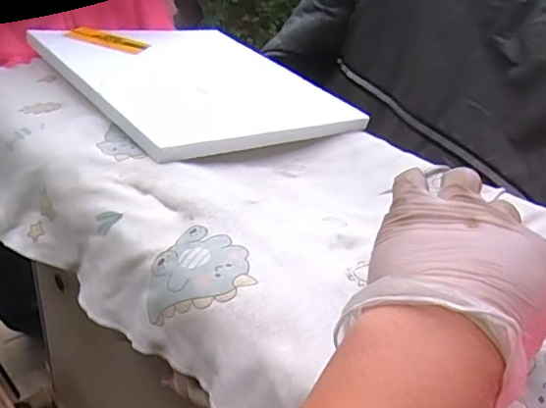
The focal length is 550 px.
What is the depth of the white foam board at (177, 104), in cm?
60.4
